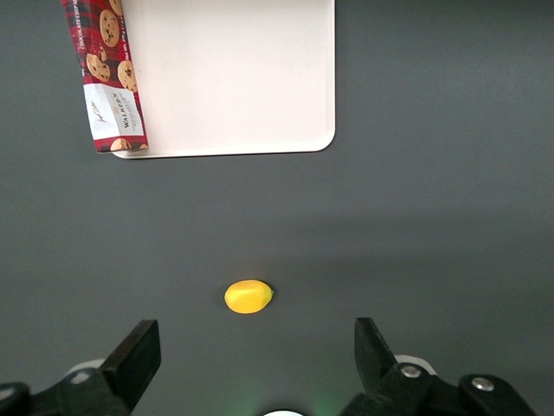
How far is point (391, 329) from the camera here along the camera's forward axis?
2.083ft

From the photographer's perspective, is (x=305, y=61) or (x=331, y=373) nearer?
(x=305, y=61)

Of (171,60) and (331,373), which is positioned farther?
(331,373)

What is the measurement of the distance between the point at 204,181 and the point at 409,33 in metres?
0.402

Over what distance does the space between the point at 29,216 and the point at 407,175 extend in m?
0.661

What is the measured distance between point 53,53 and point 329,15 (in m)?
0.438

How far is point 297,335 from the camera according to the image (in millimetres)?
640

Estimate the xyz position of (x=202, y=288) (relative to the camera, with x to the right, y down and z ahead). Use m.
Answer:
(-0.141, 0.139, 0.619)

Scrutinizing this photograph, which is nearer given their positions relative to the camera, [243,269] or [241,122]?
[241,122]

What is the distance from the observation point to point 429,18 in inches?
20.15

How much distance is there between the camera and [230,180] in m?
0.572

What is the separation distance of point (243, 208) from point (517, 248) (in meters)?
0.491

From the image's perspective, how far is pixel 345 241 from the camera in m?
0.595

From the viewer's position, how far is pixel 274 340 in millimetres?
643

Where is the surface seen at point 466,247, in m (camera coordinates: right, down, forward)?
(0.332, 0.062, 0.595)

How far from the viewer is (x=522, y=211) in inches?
22.76

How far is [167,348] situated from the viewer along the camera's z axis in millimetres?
651

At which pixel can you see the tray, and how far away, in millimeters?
[235,78], 534 millimeters
